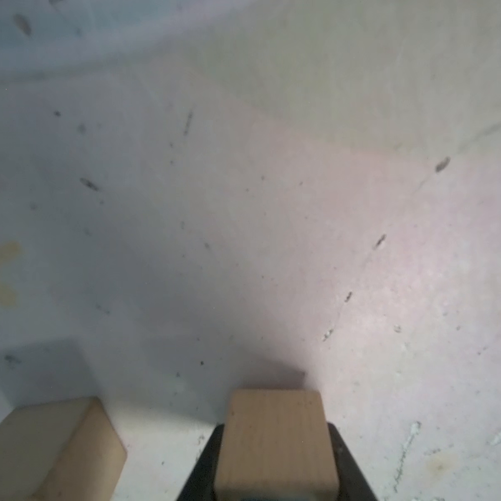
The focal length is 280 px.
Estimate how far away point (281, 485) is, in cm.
6.5
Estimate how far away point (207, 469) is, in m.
0.072
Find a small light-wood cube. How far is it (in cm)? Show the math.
Position in the image: (276, 461)
Edge pixels: (221, 445), (331, 445)
Apparent size = 331 - 221 = 110 px
Actual size ≈ 2.9 cm
Distance from the camera = focal length * actual size / apparent size = 280 * 2.9 / 110 = 7.4 cm
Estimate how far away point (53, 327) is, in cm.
8.0
